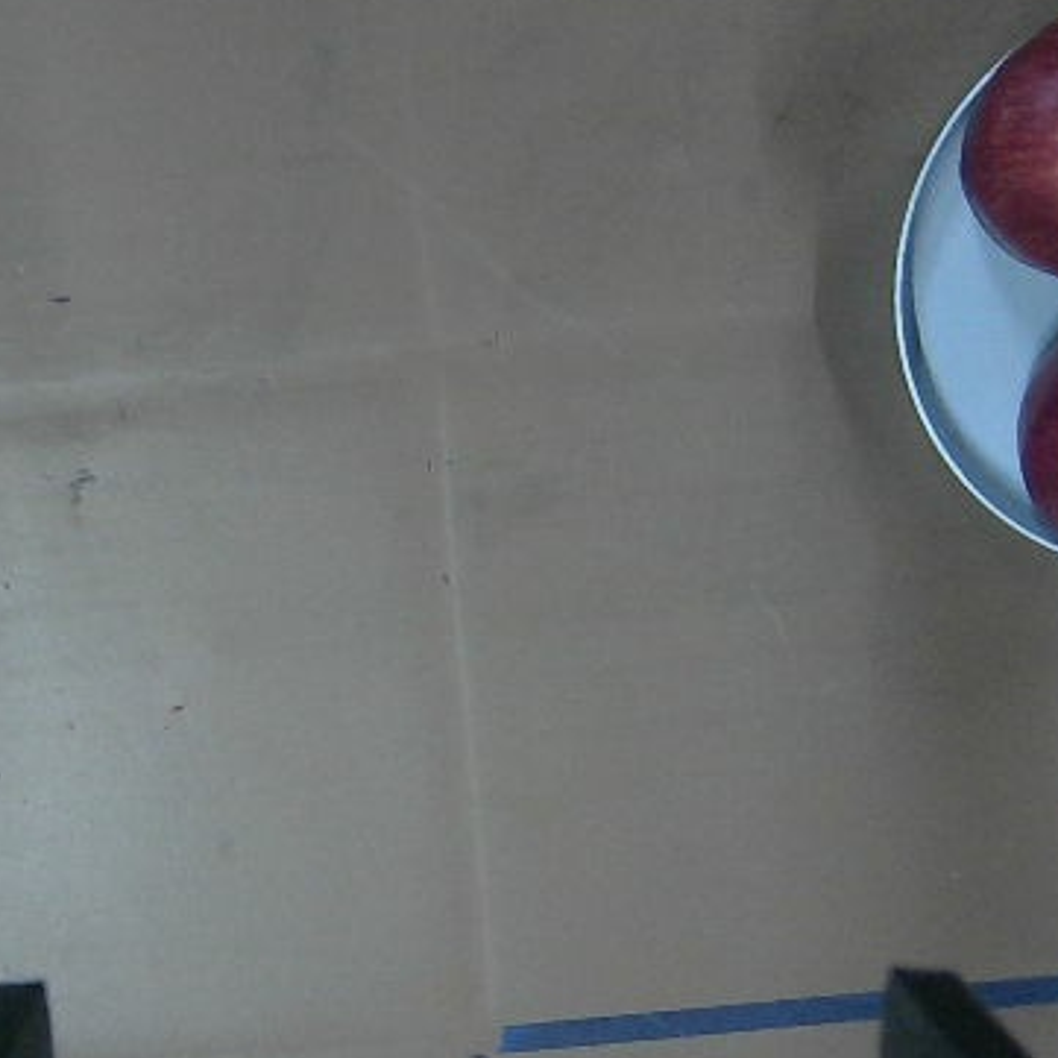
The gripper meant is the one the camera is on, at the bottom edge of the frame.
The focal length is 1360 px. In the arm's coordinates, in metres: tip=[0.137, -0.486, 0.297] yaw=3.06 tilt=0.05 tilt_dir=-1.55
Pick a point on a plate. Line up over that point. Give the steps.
Plate: pixel (980, 312)
Spot straight below the gripper: (406, 648)
Gap right in the picture ≈ 0.185 m
Gap up in the picture ≈ 0.107 m
Picture right, in the arm's axes = (cos(yaw), sin(yaw)) = (cos(3.06), sin(3.06)) = (-0.997, 0.082)
Picture up, in the arm's axes = (-sin(yaw), cos(yaw)) = (-0.082, -0.997)
Move = gap right * picture right + gap up * picture up = 0.185 * (-0.997, 0.082) + 0.107 * (-0.082, -0.997) = (-0.193, -0.092) m
Goal = tip + move = (0.137, -0.486) + (-0.193, -0.092) = (-0.056, -0.578) m
Distance to move = sqrt((-0.193)^2 + (-0.092)^2) = 0.214 m
Lined up before the move (within 0.02 m)? 0.214 >= 0.02, so no
